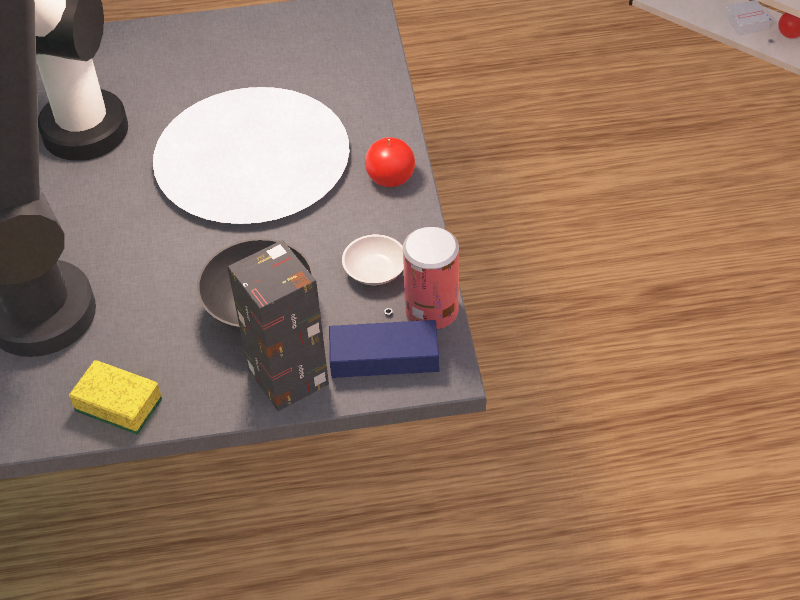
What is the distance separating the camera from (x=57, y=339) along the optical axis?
5.114ft

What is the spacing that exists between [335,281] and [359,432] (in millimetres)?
686

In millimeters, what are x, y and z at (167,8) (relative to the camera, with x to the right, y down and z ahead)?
(-552, -691, 3064)

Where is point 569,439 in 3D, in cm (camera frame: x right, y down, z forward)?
(29.5, 24.3, 225.1)

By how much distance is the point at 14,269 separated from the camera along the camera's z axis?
1464mm

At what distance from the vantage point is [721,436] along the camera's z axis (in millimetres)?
2245

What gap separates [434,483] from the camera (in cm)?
220.2

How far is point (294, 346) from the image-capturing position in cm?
144.4

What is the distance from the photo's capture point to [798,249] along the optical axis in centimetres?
251.7

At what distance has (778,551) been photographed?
6.890ft

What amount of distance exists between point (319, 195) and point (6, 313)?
16.85 inches

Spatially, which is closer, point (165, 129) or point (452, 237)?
point (452, 237)

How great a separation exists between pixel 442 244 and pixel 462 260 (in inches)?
40.16

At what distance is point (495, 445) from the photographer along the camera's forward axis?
2.248m

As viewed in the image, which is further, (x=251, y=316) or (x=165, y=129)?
(x=165, y=129)

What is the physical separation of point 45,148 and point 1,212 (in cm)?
41.5

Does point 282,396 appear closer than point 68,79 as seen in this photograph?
Yes
